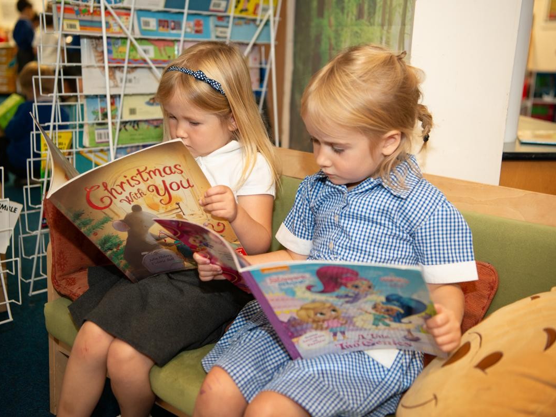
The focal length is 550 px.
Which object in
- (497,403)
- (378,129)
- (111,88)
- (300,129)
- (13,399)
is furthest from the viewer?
(300,129)

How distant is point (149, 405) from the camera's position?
1206mm

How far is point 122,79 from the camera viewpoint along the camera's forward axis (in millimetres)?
2003

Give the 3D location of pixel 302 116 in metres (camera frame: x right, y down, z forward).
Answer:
(0.05, -0.18, 1.09)

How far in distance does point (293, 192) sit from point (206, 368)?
552mm

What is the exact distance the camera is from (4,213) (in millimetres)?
1739

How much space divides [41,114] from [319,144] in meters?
2.38

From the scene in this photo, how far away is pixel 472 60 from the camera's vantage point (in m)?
1.39

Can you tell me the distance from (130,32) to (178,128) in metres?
0.74

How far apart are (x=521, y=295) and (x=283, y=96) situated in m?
1.74

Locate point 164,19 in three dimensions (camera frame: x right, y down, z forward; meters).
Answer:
(-0.42, -0.70, 2.03)

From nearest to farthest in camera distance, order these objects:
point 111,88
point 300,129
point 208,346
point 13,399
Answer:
1. point 208,346
2. point 13,399
3. point 111,88
4. point 300,129

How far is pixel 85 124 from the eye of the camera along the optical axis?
1972mm

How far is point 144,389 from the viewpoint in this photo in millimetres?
1174

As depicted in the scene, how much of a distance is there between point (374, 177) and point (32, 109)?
289cm

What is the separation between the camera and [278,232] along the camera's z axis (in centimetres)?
132

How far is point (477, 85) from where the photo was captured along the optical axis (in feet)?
4.59

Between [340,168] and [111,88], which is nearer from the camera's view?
[340,168]

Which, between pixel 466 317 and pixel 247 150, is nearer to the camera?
pixel 466 317

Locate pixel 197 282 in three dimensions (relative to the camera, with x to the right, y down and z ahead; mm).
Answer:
(-192, 177, 1311)

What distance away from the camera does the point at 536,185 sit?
5.86 feet

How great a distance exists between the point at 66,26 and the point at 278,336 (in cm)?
132

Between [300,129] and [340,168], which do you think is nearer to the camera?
[340,168]
